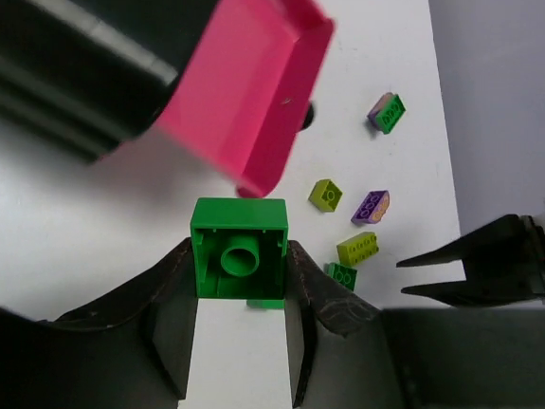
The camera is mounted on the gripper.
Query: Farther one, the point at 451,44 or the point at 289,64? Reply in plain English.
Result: The point at 451,44 is the more distant one.
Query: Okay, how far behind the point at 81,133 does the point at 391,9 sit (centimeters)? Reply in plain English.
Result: Close to 39.8cm.
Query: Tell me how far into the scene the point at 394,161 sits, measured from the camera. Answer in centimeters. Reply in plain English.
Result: Maybe 62.0cm.
